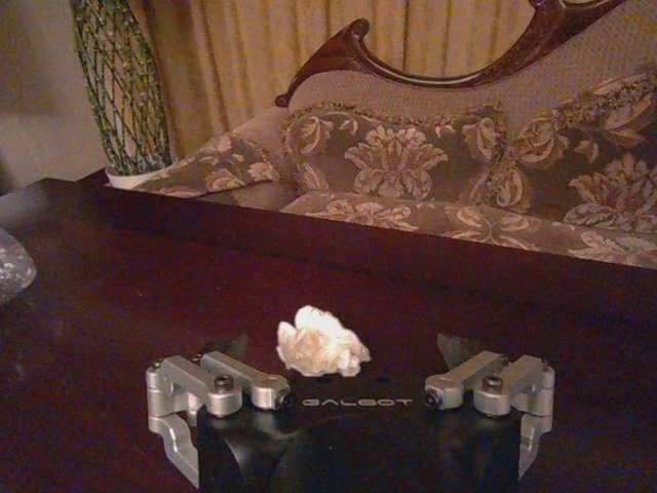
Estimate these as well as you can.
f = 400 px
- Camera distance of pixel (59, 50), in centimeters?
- about 222.0 cm
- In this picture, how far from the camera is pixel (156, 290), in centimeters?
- about 34.1 cm
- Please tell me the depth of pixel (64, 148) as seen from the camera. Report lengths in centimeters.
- about 233.7 cm
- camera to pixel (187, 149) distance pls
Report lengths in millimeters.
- about 2562 mm
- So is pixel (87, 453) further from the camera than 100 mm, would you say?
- yes
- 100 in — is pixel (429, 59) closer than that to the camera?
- yes
